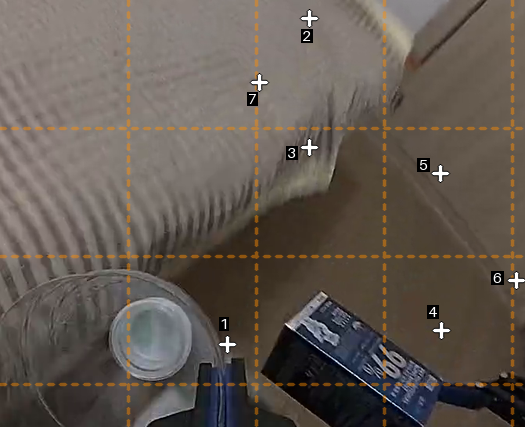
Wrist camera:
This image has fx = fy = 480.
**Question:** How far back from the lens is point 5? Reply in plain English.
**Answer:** That's 59.0 inches.

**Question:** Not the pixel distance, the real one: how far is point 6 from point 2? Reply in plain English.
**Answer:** Straight line: 51.5 inches.

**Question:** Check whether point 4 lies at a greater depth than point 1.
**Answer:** yes

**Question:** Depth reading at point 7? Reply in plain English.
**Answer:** The depth is 18.6 inches.

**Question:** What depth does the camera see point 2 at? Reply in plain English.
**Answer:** The depth is 25.3 inches.

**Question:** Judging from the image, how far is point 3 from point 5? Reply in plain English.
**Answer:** Somewhere around 43.8 inches.

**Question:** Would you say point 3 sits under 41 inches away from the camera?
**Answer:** yes

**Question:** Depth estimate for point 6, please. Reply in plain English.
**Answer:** Depth: 60.2 inches.

